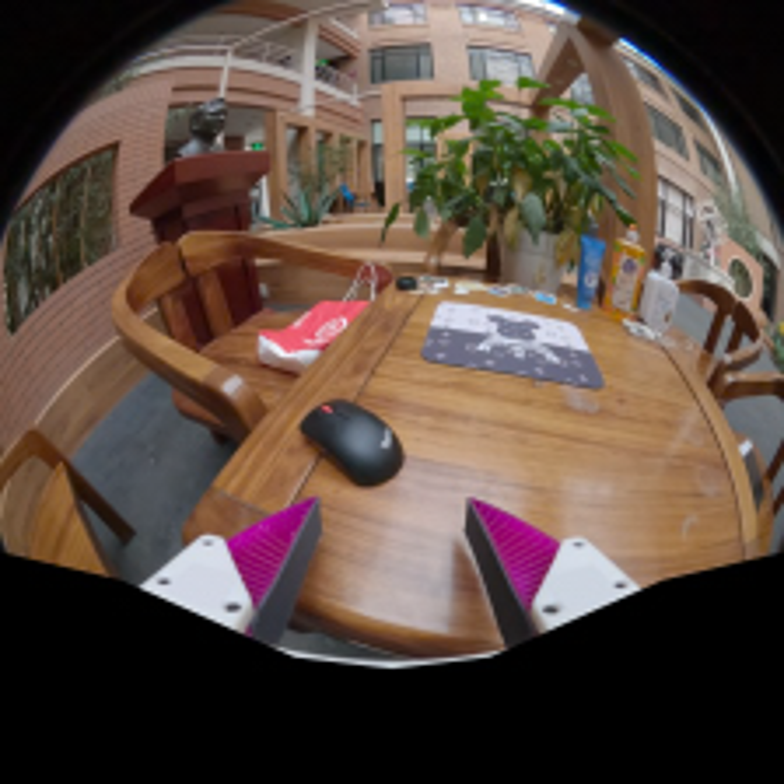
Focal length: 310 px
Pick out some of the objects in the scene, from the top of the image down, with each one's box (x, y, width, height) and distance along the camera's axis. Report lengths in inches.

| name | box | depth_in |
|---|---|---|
| wooden podium | [130, 150, 140, 92] | 39.9 |
| orange bottle | [602, 224, 46, 94] | 17.4 |
| wooden chair | [112, 231, 252, 210] | 31.4 |
| blue tube | [578, 234, 28, 74] | 18.8 |
| red and white bag | [259, 270, 109, 104] | 25.3 |
| gray mouse pad | [424, 301, 182, 87] | 17.0 |
| black computer mouse | [301, 399, 101, 87] | 9.7 |

